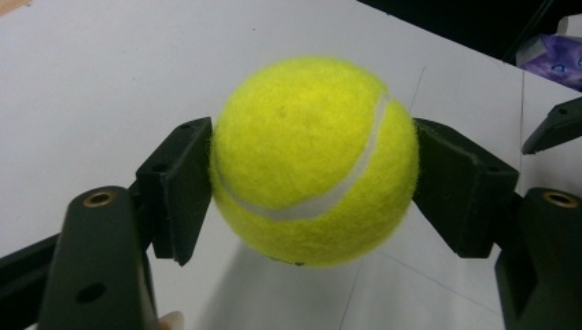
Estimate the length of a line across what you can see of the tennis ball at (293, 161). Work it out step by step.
True size ≈ 6.2 cm
Edge pixels: (210, 161), (417, 161)
Apparent size = 417 - 210 = 207 px
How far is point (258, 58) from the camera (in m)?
0.242
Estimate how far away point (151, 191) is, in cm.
7.5
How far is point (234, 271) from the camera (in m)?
0.151
